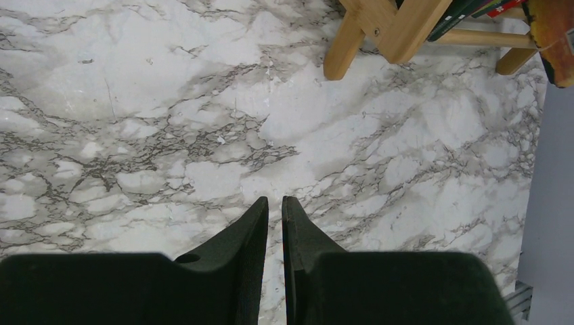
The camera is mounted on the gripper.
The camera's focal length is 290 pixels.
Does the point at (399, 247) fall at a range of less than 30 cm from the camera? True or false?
False

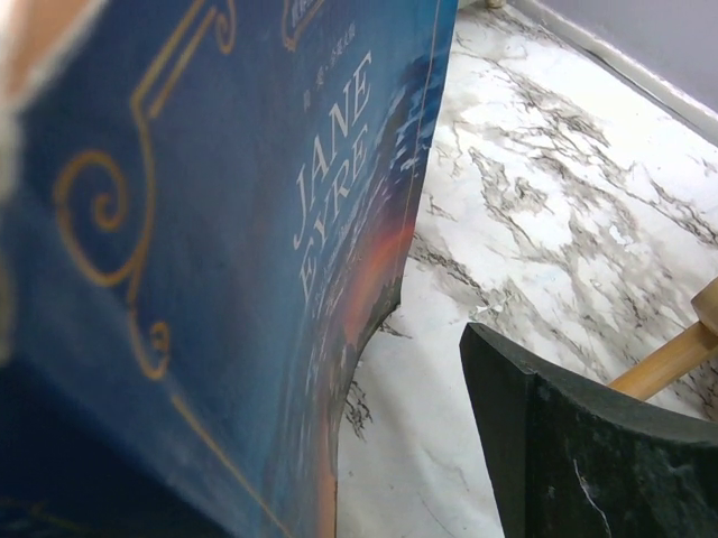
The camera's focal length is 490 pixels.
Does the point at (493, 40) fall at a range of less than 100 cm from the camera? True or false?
True

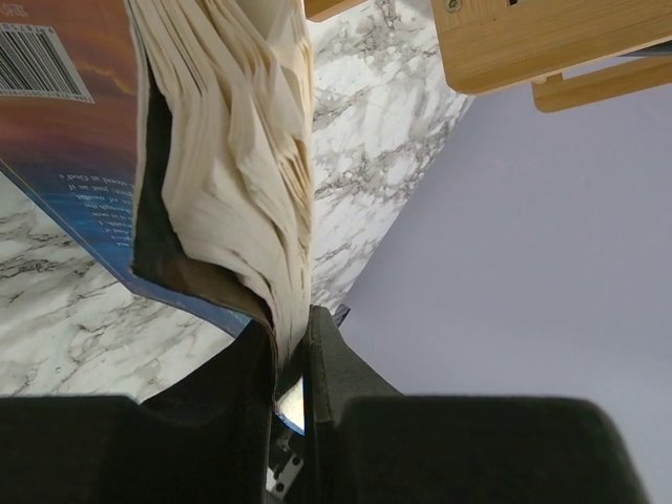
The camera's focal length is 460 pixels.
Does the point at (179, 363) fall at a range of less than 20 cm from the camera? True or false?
False

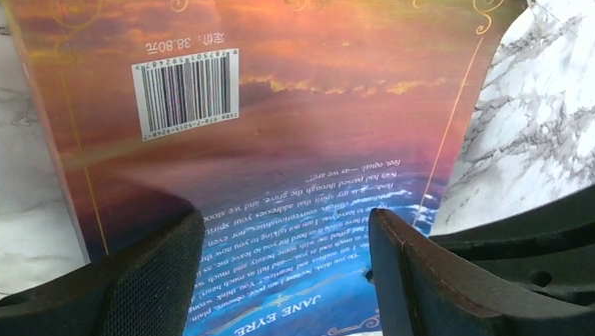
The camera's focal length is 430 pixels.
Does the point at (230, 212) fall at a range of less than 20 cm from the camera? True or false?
True

